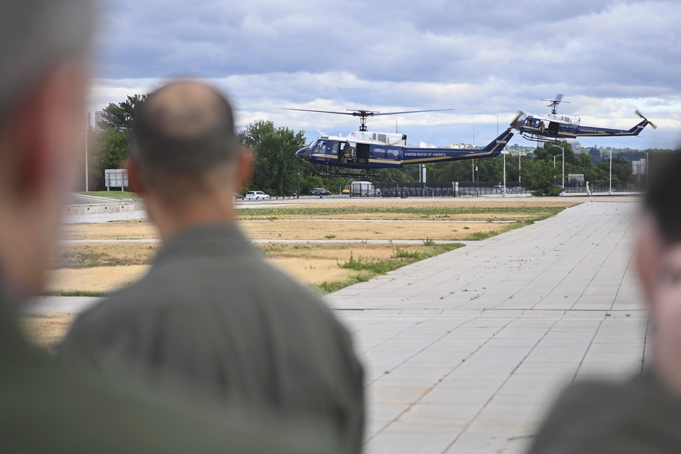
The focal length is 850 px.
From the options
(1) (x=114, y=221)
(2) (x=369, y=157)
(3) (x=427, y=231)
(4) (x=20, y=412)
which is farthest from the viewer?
(2) (x=369, y=157)

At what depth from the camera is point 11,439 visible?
47cm

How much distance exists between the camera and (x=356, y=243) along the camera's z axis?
25.4 meters

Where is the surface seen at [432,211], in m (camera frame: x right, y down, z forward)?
(5.77, -0.96, 53.28)

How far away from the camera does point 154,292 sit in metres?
1.60

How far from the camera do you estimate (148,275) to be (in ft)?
5.62

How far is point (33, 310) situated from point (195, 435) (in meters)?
0.26

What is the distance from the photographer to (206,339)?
1.51 m

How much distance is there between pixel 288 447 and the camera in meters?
0.57

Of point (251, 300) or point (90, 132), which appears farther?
point (251, 300)

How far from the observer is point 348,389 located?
1.74 m

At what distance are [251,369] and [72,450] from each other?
3.47 ft

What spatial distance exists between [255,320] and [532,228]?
111 ft

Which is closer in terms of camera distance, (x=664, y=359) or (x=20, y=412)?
(x=20, y=412)

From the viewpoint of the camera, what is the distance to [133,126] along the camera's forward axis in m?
1.91

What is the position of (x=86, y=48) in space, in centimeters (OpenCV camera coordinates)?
(-21, -14, 69)

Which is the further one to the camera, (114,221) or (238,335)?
(114,221)

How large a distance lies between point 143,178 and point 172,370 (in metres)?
0.56

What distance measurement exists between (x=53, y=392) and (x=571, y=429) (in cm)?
48

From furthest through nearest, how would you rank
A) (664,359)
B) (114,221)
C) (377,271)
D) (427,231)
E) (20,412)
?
1. (114,221)
2. (427,231)
3. (377,271)
4. (664,359)
5. (20,412)

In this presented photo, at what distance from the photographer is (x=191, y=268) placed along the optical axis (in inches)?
65.9

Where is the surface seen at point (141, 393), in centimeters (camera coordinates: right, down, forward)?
(-13, 11, 55)

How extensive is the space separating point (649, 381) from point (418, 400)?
595 cm
